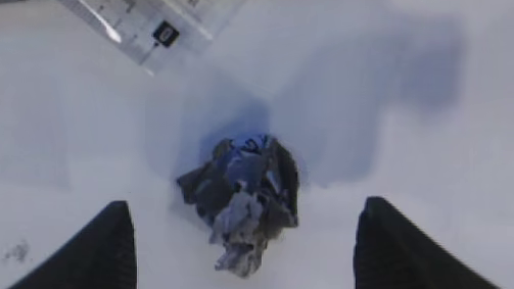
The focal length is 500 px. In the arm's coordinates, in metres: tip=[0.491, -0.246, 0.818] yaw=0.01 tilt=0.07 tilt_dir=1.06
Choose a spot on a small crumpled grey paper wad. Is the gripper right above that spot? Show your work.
Small crumpled grey paper wad: at (243, 201)
Spot straight below the gripper: (242, 213)
Offset right in the image ≈ 0.000 m
Offset up in the image ≈ 0.003 m
Image right, in the arm's axes = (cos(yaw), sin(yaw)) = (cos(0.01), sin(0.01)) = (1.000, 0.010)
Image up, in the arm's axes = (-sin(yaw), cos(yaw)) = (-0.010, 1.000)
Move = offset right · image right + offset up · image up = 0.000 · (1.000, 0.010) + 0.003 · (-0.010, 1.000) = (0.000, 0.003) m
Target = tip + move = (0.491, -0.246) + (0.000, 0.003) = (0.491, -0.243) m
Distance to move = √(0.000² + 0.003²) = 0.003 m
Lined up (within 0.02 m)? 0.003 < 0.02, so yes
